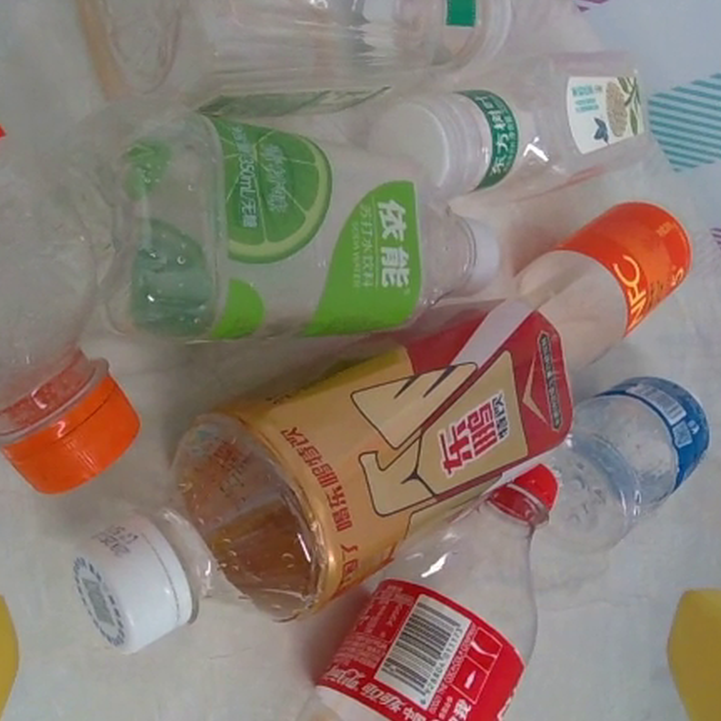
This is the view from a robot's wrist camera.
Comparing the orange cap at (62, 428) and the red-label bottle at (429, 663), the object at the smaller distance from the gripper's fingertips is the orange cap.
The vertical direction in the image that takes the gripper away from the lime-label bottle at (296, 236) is down.
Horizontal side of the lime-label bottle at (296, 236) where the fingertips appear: right
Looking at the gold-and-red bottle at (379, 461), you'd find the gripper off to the left in this shot.
